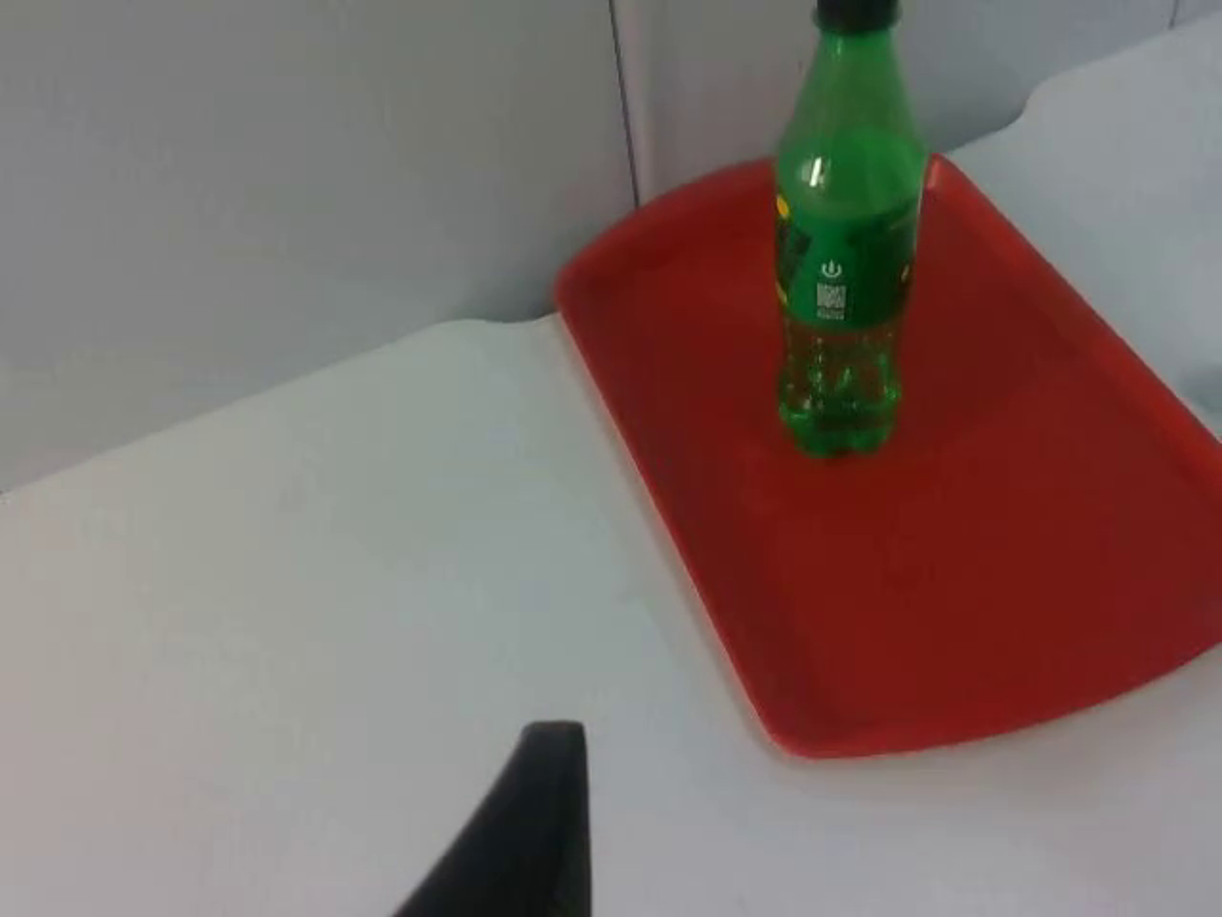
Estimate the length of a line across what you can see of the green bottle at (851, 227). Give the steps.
True span: about 5.7 cm
Edges: (778, 227), (917, 227)
Span in pixels = 917 - 778 = 139 px
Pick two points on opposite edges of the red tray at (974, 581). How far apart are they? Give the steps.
True span: about 25.8 cm
Edges: (679, 550), (1115, 337)
Span in pixels = sqrt((1115 - 679)^2 + (550 - 337)^2) = 485 px
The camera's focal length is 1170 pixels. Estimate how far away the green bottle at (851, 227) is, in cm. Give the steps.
Distance = focal length * true span / span in pixels = 1170 * 5.7 / 139 = 48.0 cm
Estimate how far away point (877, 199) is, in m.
0.47
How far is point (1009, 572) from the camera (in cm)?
54.0
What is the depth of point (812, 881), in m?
0.46
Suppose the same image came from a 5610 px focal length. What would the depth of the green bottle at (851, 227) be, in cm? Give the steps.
Distance = focal length * true span / span in pixels = 5610 * 5.7 / 139 = 230.1 cm
